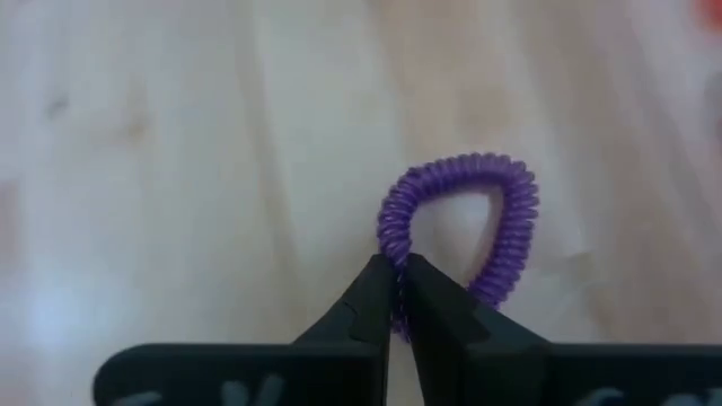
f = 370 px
How far does the spot at pixel (235,128) lie from the point of view of this shot? Report lengths in inches. Roughly is fine. Tell me briefly.
=> I'd say 5 inches.
How far does the spot at pixel (674,32) lie from the point of view of this shot? Report lengths in inches. Roughly is fine. Tell me briefly.
=> I'd say 5 inches.
How far does the purple spring keychain at (463,220) lie from the point of view of this shot? Report lengths in inches. Roughly is fine. Tell me briefly.
=> I'd say 4 inches.
How far does the spot at pixel (202,139) lie from the point of view of this shot? Report lengths in inches. Roughly is fine. Tell me briefly.
=> I'd say 5 inches.
How far does the spot at pixel (421,274) lie from the point of view of this shot? Report lengths in inches. Roughly is fine. Tell me briefly.
=> I'd say 4 inches.
How far does the spot at pixel (437,144) lie from the point of view of this shot? Report lengths in inches. Roughly is fine. Tell me briefly.
=> I'd say 5 inches.
What distance is the spot at pixel (457,35) from the camera at? Report lengths in inches. Roughly is fine. Tell me briefly.
=> It's 5 inches away.
